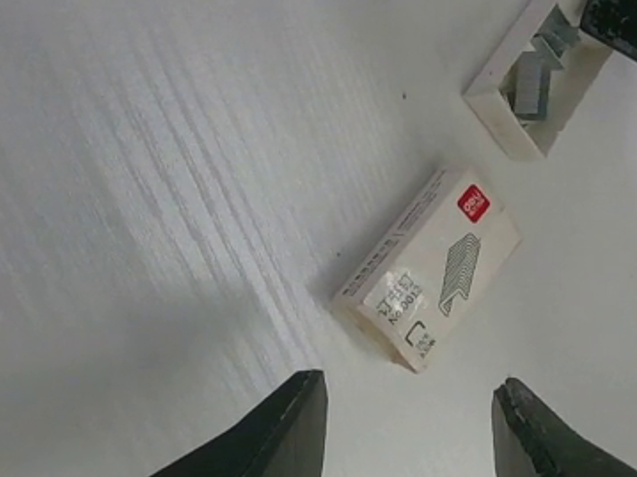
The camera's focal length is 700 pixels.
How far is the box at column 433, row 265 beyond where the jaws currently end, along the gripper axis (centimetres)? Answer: 5.0 cm.
